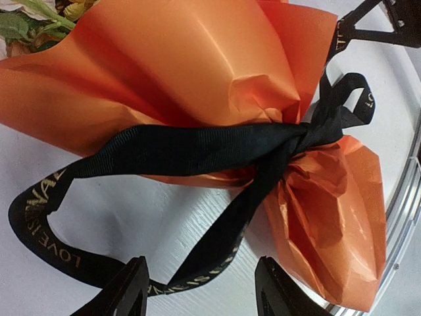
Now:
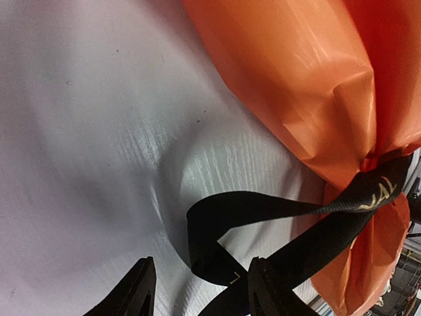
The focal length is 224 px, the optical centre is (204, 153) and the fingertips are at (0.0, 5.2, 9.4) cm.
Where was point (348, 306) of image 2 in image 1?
[331, 292]
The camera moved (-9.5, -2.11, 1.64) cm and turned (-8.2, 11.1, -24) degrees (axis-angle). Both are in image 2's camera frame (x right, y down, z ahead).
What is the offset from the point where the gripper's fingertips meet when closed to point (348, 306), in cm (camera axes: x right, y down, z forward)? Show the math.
Same point in image 1: (331, 292)
Lens distortion: too large to triangulate
Depth ≈ 12.5 cm
Right of the camera ≈ 11.5 cm
Down from the camera ≈ 12.2 cm
From the fingertips = (right, down, depth) - fingertips = (11.5, 12.2, 12.5) - (0.0, 5.2, 9.4) = (11.5, 7.0, 3.1) cm
Between the fingers? no
